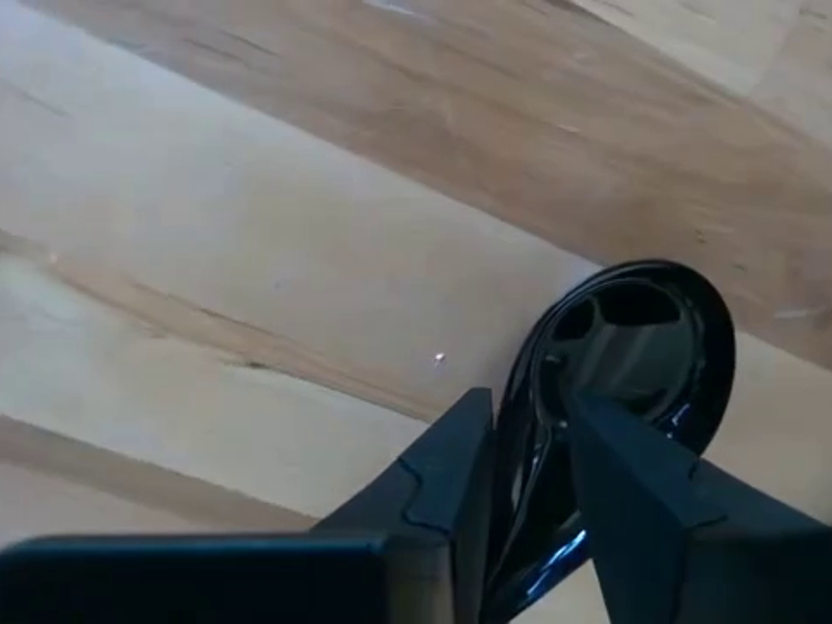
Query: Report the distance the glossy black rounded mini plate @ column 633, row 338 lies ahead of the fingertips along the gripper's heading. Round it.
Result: Around 2 cm forward.
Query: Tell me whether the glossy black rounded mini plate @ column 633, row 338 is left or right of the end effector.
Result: right
